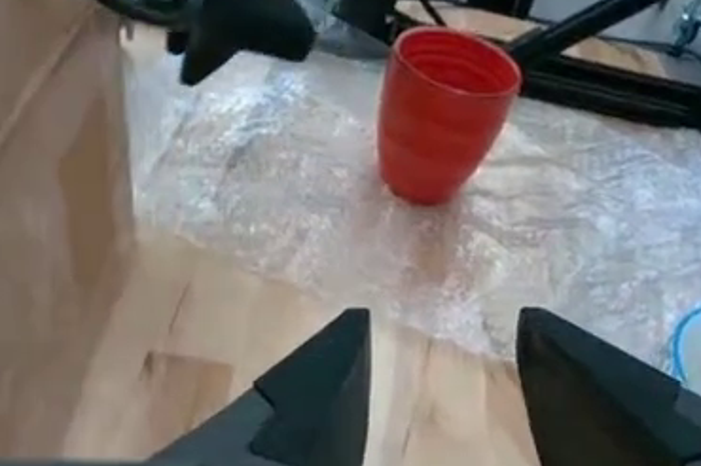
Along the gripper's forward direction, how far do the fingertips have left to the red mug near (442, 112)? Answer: approx. 0.30 meters
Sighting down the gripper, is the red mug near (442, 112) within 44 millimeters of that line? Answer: yes
